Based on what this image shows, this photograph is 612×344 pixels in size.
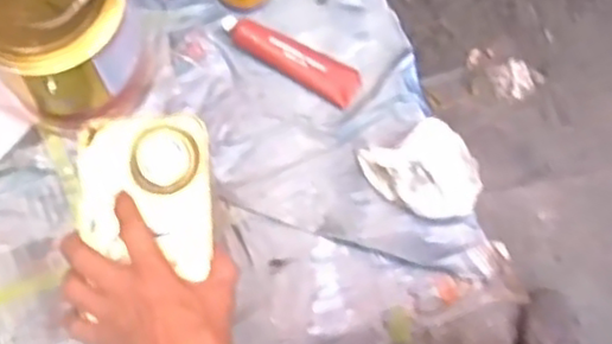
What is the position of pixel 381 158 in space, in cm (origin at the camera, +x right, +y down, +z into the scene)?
(8.0, -1.5, 80.8)

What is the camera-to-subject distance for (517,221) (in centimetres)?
149.0

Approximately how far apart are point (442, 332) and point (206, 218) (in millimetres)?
875

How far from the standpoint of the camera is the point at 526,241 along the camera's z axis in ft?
4.774

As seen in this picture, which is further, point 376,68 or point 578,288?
point 578,288

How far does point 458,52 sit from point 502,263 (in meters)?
0.782

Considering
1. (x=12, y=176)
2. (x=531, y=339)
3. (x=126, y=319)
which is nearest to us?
(x=126, y=319)

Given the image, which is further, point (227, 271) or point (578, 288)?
point (578, 288)

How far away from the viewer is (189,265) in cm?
60.7

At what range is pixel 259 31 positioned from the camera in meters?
0.843

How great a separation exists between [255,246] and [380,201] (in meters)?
0.148

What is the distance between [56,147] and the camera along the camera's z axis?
2.674 ft

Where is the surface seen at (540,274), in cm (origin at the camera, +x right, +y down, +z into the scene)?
(42.4, 18.5, 140.2)

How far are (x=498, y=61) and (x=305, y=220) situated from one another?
81.0 centimetres

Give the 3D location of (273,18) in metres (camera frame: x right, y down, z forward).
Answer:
(-0.039, -0.182, 0.877)

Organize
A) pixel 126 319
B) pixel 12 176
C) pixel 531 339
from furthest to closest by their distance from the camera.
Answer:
pixel 531 339 → pixel 12 176 → pixel 126 319

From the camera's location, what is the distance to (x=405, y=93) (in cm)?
86.6

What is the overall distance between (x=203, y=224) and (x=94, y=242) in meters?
0.088

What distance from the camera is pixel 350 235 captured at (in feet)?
2.730

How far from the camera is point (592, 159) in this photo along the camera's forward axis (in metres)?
1.455

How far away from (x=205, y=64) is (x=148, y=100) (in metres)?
0.078

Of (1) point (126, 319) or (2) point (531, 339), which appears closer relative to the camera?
(1) point (126, 319)

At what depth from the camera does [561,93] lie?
1493 millimetres
